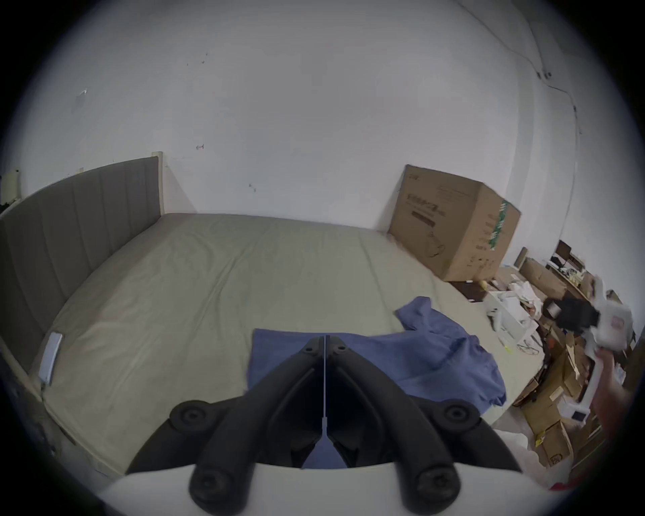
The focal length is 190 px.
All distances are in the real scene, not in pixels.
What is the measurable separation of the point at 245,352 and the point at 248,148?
987 millimetres

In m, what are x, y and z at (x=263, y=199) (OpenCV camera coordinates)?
(-0.341, -0.346, 1.039)

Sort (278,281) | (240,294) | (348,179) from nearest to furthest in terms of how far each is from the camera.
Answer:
1. (240,294)
2. (278,281)
3. (348,179)

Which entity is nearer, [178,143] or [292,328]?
[292,328]

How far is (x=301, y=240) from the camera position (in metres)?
0.865

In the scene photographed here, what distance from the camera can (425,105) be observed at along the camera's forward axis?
2.891ft

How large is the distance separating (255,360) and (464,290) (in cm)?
93.2

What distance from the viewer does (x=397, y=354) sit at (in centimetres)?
39.3

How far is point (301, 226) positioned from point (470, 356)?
95.4 centimetres

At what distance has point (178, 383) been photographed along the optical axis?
230 millimetres

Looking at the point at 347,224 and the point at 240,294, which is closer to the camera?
the point at 240,294

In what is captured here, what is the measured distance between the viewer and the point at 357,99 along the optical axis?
0.835 meters

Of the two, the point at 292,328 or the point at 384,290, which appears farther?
the point at 384,290

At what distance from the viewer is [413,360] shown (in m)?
0.377

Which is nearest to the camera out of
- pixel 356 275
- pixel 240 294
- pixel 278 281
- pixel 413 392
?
pixel 413 392

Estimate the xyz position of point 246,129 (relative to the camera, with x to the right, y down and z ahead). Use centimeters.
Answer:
(-41.1, -69.2, 82.0)

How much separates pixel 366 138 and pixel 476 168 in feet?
3.549

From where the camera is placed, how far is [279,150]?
0.920 m

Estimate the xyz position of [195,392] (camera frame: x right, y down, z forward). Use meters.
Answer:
(-0.222, 0.234, 0.229)

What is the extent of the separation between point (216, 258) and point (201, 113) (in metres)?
0.850

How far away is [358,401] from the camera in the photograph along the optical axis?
2.29 inches

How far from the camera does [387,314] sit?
0.522m

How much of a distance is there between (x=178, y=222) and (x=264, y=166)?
553mm
